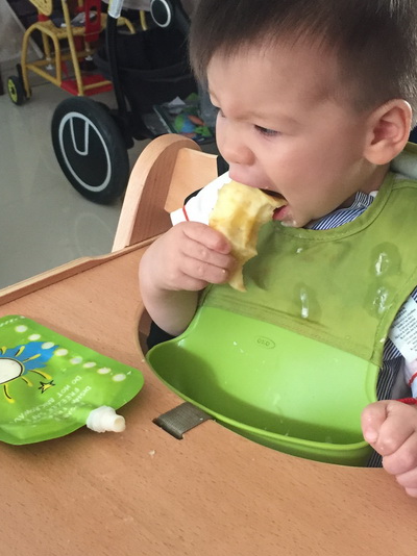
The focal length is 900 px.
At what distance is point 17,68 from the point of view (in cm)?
381

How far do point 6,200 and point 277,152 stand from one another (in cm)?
213

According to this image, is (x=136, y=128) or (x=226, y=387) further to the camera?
(x=136, y=128)

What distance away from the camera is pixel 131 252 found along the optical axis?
104cm

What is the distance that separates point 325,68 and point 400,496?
380mm

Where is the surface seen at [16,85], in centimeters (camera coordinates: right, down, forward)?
(-75, -75, 353)

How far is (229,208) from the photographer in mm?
883

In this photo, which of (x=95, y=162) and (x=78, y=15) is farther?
(x=78, y=15)

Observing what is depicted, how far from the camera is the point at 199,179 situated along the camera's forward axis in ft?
3.42

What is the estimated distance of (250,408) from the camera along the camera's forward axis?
0.93 m

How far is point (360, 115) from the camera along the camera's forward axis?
847 millimetres

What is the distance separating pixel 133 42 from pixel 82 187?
1.58 feet

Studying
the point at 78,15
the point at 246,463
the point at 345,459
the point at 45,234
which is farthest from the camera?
the point at 78,15

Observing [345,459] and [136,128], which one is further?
[136,128]

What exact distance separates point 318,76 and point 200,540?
0.42 metres

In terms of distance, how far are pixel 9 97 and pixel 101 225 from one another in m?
1.26

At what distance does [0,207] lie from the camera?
2807 millimetres

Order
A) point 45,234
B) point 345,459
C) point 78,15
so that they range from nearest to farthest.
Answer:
point 345,459 < point 45,234 < point 78,15

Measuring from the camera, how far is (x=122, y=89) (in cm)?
273

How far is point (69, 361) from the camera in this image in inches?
33.3

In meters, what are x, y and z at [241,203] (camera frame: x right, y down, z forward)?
(0.03, -0.07, 0.88)

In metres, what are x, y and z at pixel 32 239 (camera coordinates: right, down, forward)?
(-0.51, -0.11, 2.61)

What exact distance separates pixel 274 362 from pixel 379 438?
0.24 meters
